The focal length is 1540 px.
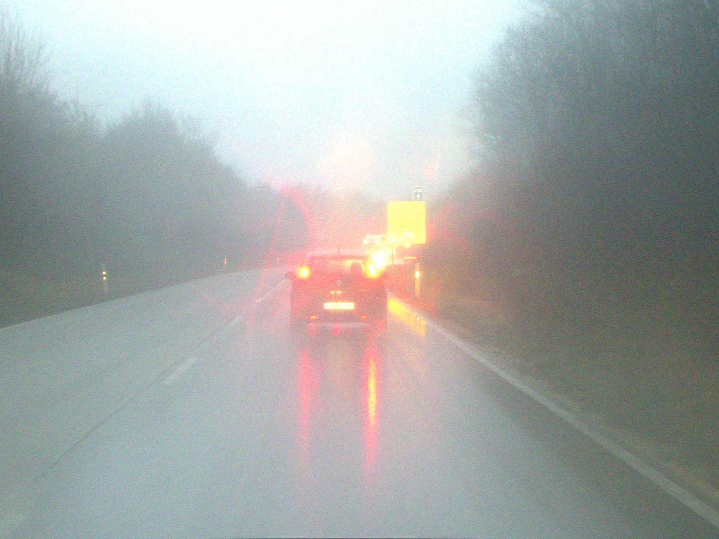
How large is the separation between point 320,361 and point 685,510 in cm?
1610

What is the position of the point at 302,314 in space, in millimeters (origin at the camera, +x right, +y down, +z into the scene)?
(-934, 728, 25221)

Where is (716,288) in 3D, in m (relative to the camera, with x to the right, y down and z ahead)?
(6.57, 0.35, 28.49)

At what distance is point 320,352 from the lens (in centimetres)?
2519

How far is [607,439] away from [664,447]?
575 millimetres

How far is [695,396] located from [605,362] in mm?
4501

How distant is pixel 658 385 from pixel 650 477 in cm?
589

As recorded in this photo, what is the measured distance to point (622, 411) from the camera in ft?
45.5

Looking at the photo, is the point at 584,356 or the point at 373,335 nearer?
the point at 584,356

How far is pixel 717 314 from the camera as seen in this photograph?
28.3 meters

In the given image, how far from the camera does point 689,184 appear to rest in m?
42.8

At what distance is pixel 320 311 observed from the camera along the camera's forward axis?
993 inches

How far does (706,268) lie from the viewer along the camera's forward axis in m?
32.3

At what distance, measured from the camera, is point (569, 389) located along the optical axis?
637 inches

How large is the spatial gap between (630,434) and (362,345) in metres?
12.7

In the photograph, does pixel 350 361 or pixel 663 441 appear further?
pixel 350 361

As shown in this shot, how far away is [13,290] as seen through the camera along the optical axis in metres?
41.2

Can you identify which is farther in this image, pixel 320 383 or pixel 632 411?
pixel 320 383

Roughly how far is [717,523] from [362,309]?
1664 cm

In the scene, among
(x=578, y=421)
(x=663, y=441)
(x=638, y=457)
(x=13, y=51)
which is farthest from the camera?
(x=13, y=51)

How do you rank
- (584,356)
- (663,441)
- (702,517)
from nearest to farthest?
(702,517) → (663,441) → (584,356)

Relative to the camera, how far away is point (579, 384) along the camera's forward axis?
1698 centimetres

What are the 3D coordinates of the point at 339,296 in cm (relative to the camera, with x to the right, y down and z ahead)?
(-32, 43, 2525)
